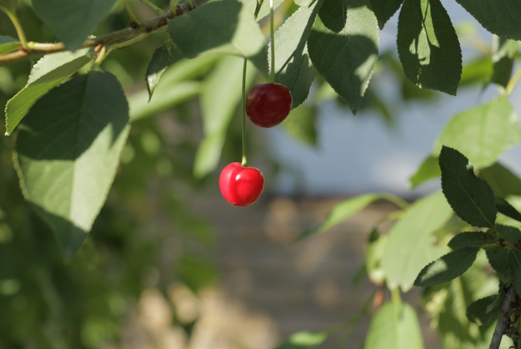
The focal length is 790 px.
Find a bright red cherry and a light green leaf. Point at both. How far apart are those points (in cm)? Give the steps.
Bright red cherry: at (268, 103), depth ≈ 30.8 cm
Light green leaf: at (73, 154), depth ≈ 31.6 cm
Offset in the image plane ≈ 8.0 cm
Depth offset = 31.6 - 30.8 = 0.8 cm
Distance = sqrt(offset in the image plane^2 + depth offset^2) = sqrt(8.0^2 + 0.8^2) = 8.0 cm
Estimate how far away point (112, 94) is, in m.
0.321
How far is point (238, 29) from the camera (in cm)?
26.6
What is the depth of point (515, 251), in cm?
32.4
